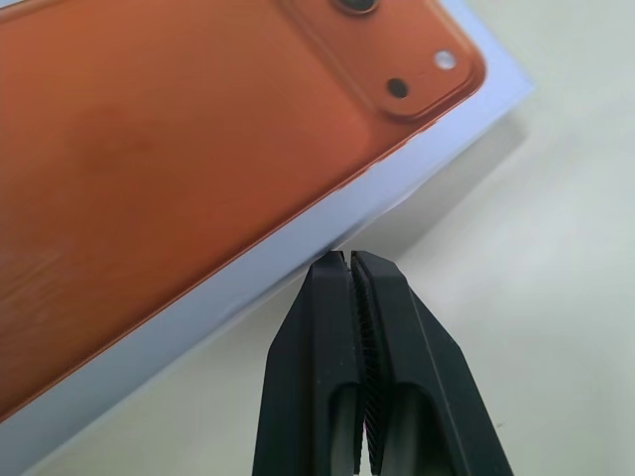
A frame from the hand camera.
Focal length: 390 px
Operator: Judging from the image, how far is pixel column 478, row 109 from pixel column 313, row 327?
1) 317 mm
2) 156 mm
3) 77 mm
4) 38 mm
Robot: 3
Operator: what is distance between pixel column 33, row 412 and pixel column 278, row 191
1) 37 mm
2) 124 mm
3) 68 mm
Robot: 3
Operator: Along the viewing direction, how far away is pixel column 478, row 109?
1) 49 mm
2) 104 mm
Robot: 2
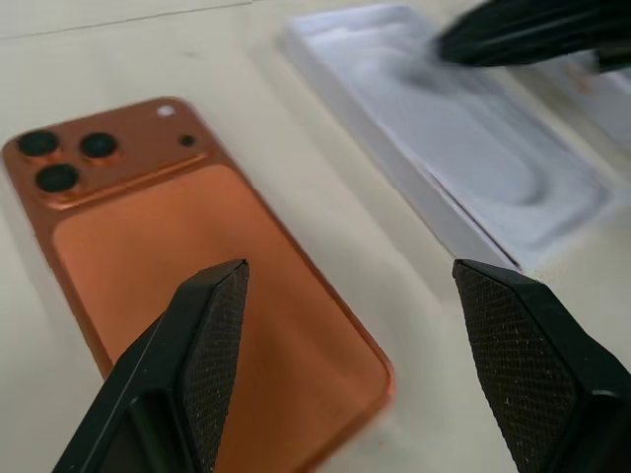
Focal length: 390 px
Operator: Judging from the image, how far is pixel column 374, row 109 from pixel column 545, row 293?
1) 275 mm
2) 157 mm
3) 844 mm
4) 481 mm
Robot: 2
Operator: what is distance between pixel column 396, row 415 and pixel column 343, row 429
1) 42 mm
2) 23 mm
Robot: 2
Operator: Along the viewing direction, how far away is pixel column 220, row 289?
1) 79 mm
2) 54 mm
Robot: 1
